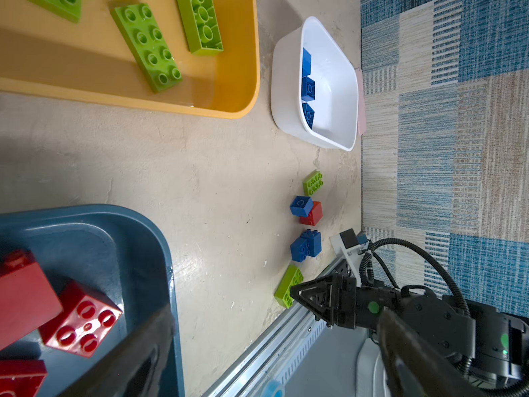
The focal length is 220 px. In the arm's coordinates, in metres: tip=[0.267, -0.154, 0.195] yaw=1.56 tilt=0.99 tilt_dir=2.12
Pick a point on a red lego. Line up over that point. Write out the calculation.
Red lego: pixel (12, 299)
Where the gripper would land: (142, 261)
Offset right in the picture ≈ -0.068 m
Offset up in the picture ≈ -0.007 m
Picture right, in the arm's axes = (cos(yaw), sin(yaw)) = (cos(1.56), sin(1.56)) = (0.011, 1.000)
Picture up, in the arm's axes = (-sin(yaw), cos(yaw)) = (-1.000, 0.011)
Move = offset right * picture right + offset up * picture up = -0.068 * (0.011, 1.000) + (-0.007) * (-1.000, 0.011) = (0.006, -0.068) m
Target = tip + move = (0.267, -0.154) + (0.006, -0.068) = (0.273, -0.222) m
Length of the move = sqrt(0.006^2 + (-0.068)^2) = 0.068 m
Lined up before moving (within 0.02 m)? 0.068 >= 0.02, so no
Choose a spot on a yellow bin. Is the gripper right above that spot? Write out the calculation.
Yellow bin: pixel (34, 53)
Where the gripper would land: (142, 261)
Offset right in the picture ≈ -0.057 m
Offset up in the picture ≈ 0.141 m
Picture right, in the arm's axes = (cos(yaw), sin(yaw)) = (cos(1.56), sin(1.56)) = (0.011, 1.000)
Picture up, in the arm's axes = (-sin(yaw), cos(yaw)) = (-1.000, 0.011)
Move = offset right * picture right + offset up * picture up = -0.057 * (0.011, 1.000) + 0.141 * (-1.000, 0.011) = (-0.142, -0.055) m
Target = tip + move = (0.267, -0.154) + (-0.142, -0.055) = (0.125, -0.209) m
Length of the move = sqrt((-0.142)^2 + (-0.055)^2) = 0.152 m
Lined up (within 0.02 m)? 0.152 >= 0.02, so no
